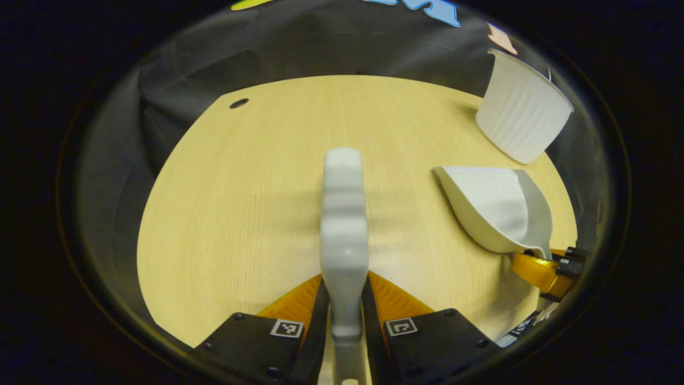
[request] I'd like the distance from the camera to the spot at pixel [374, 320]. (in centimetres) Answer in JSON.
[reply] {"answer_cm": 7.3}
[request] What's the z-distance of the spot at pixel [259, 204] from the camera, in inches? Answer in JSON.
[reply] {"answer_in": 8.5}
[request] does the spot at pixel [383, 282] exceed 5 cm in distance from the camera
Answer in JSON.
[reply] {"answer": true}
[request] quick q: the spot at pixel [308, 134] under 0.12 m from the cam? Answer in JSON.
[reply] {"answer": false}
